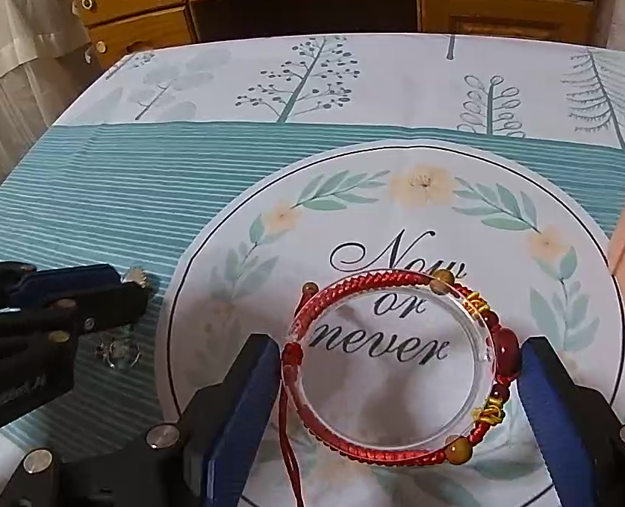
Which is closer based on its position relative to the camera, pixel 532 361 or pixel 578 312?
pixel 532 361

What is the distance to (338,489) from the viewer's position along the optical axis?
0.452 feet

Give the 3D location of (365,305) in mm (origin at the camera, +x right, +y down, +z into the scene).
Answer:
(21, 21, 182)

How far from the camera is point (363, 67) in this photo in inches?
12.20

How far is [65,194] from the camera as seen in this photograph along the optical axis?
0.282 metres

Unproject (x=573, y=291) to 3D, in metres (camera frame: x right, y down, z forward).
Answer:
(0.105, 0.017, 0.164)

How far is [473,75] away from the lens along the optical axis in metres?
0.280

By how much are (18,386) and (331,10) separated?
0.893 metres

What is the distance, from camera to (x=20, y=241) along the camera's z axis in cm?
26.2

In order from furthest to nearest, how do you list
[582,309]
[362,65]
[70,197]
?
[362,65]
[70,197]
[582,309]

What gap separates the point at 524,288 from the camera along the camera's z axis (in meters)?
0.170

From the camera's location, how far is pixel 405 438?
0.144m

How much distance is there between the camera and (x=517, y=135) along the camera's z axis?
23.2cm

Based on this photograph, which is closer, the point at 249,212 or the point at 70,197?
the point at 249,212

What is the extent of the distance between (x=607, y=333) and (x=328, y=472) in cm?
11.7

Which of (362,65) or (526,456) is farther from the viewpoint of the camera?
(362,65)

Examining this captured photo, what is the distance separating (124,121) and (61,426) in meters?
0.240

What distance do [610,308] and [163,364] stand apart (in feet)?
0.607

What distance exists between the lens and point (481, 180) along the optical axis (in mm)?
214

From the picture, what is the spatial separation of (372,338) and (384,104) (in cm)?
16.3

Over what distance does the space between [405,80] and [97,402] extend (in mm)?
263

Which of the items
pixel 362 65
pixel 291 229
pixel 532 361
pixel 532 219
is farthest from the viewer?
pixel 362 65

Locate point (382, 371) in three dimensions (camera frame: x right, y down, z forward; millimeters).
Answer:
(25, 43, 162)
